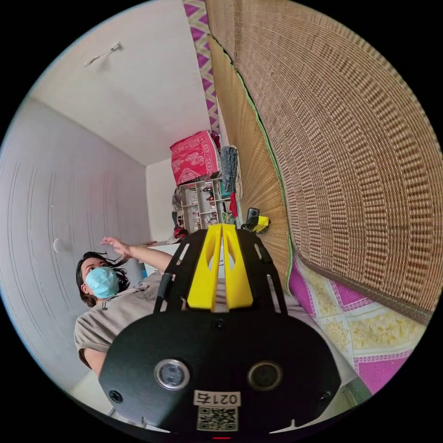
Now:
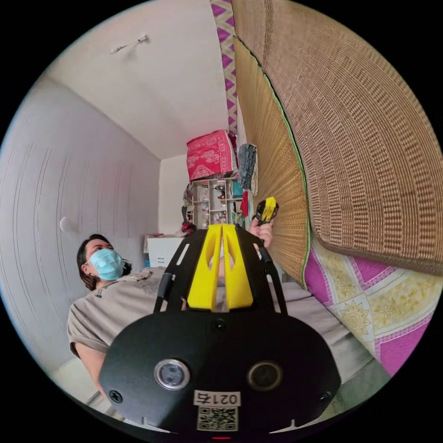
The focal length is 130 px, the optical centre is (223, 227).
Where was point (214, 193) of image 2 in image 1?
[202, 195]
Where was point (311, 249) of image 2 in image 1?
[294, 261]
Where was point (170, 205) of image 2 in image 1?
[159, 212]
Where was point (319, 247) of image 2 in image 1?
[300, 261]
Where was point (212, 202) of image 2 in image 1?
[201, 205]
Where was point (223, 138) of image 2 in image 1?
[206, 139]
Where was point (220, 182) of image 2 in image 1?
[207, 183]
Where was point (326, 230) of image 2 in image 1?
[305, 247]
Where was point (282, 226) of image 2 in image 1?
[266, 233]
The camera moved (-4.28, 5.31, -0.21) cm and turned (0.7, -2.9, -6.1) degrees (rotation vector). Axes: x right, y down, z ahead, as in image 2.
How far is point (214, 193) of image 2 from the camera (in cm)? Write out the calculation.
In image 1: (202, 195)
Lens distortion: small
Without the rotation = (202, 195) rotated by (-0.7, 2.9, 6.1) degrees = (212, 195)
Shift in x = 212 − 214 = -2 px, too small to triangulate
Depth by eye ≈ 318.1 cm
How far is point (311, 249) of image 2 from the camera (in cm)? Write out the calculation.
In image 1: (294, 261)
Lens distortion: too large to triangulate
Depth by eye ≈ 29.0 cm
